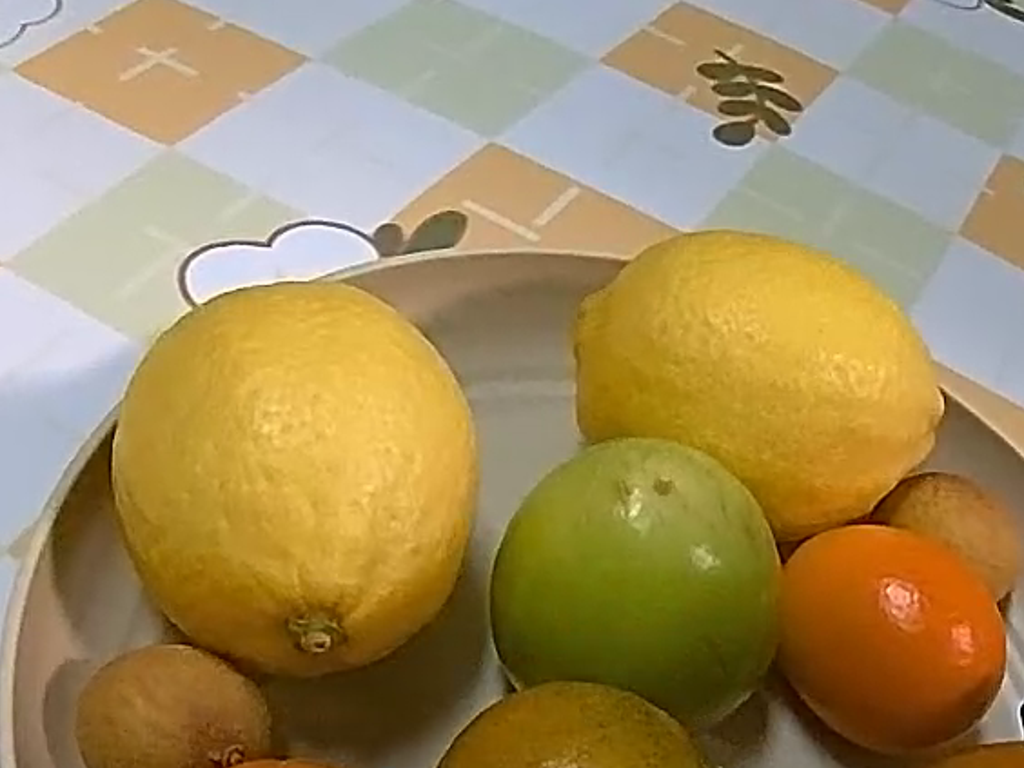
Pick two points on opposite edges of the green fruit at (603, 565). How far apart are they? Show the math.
Physical size ≈ 4.4 cm
Endpoints: (501, 538), (782, 612)
Apparent size = √((782 - 501)² + (612 - 538)²) = 291 px
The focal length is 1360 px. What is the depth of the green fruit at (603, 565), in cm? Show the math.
Distance = focal length × physical size / apparent size = 1360 × 4.4 / 291 = 20.6 cm
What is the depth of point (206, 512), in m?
0.180
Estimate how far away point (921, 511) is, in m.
0.244
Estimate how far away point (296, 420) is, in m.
0.183
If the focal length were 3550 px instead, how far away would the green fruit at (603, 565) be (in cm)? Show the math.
Distance = focal length × physical size / apparent size = 3550 × 4.4 / 291 = 53.7 cm
